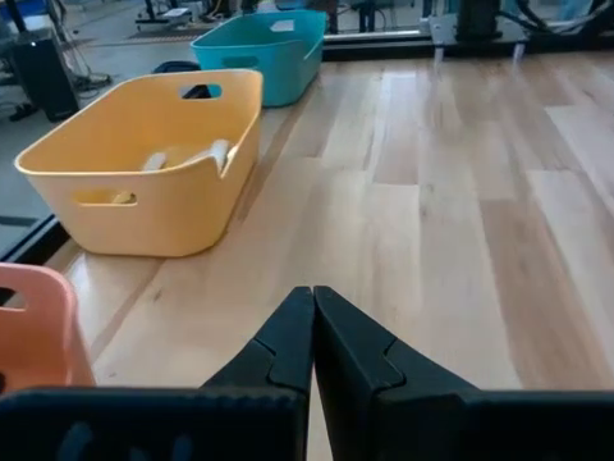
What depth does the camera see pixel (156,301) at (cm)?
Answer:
I'd estimate 26.7 cm.
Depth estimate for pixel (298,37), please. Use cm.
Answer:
62.5 cm from the camera.
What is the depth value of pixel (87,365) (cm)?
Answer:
Its depth is about 16.9 cm.
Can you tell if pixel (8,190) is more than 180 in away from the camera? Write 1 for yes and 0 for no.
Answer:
0
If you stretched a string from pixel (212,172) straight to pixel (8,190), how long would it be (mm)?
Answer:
Estimated: 2599 mm.
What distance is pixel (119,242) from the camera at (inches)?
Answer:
Close to 11.2 in.
